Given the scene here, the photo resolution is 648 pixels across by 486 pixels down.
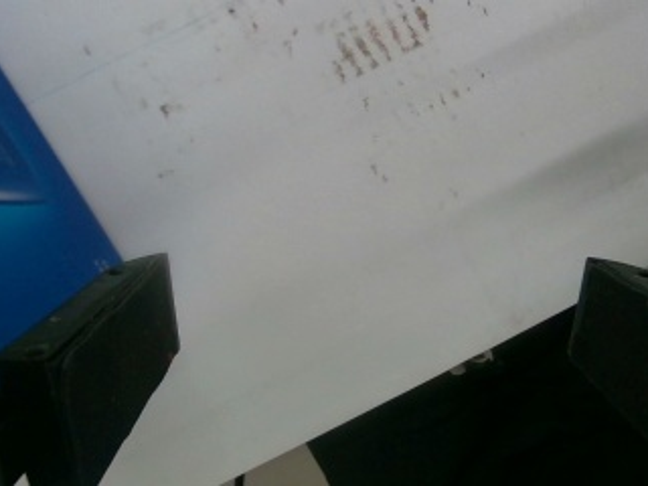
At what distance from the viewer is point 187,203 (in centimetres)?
29.8

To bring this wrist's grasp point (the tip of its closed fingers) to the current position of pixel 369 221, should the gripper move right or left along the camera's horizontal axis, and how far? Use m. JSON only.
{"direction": "right", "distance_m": 0.021}

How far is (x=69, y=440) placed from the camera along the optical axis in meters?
0.062

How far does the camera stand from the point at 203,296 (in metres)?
0.310

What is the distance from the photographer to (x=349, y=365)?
1.075 feet

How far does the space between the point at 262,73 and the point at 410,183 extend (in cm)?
12.4

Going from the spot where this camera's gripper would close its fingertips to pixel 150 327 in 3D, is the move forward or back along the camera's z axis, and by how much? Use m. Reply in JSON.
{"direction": "back", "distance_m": 0.028}

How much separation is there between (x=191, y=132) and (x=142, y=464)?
0.245m

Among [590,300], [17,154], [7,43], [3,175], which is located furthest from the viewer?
[7,43]

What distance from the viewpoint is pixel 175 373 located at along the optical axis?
317mm

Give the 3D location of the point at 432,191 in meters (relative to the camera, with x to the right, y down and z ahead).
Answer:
(0.077, -0.037, 0.312)

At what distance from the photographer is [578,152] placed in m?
0.317

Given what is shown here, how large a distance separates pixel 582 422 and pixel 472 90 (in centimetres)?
34.6

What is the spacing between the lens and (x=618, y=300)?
7.8cm

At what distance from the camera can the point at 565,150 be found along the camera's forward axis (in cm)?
31.6

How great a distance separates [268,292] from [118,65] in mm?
178

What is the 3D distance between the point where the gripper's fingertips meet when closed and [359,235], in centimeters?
20.0

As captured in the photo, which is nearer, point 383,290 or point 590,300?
point 590,300

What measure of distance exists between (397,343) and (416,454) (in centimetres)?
18.5

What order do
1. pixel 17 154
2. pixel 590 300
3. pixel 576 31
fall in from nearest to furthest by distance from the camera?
pixel 590 300 < pixel 17 154 < pixel 576 31

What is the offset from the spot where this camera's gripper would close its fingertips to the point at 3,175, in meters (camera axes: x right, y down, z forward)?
(-0.169, -0.041, 0.104)

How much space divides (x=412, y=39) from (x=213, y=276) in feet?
0.692

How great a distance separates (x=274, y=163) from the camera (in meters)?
0.299

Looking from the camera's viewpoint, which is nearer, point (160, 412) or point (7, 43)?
point (7, 43)

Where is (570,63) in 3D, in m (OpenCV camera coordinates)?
(0.174, -0.127, 0.307)

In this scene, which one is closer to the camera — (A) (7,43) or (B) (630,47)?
(A) (7,43)

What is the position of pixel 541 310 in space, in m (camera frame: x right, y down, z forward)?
(0.167, 0.052, 0.335)
